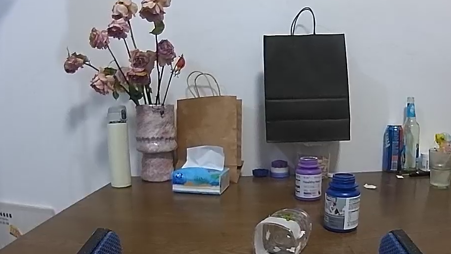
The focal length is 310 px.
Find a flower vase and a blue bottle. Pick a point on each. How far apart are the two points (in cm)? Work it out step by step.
Flower vase: pixel (156, 133), depth ≈ 88.7 cm
Blue bottle: pixel (340, 203), depth ≈ 49.9 cm
Offset in the image plane ≈ 45.3 cm
Depth offset = 88.7 - 49.9 = 38.8 cm
Distance = sqrt(offset in the image plane^2 + depth offset^2) = sqrt(45.3^2 + 38.8^2) = 59.6 cm
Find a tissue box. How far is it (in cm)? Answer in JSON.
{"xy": [189, 178], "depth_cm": 77.5}
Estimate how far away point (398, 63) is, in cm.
100.2
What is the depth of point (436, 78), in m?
1.010
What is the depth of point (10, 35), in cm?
94.8
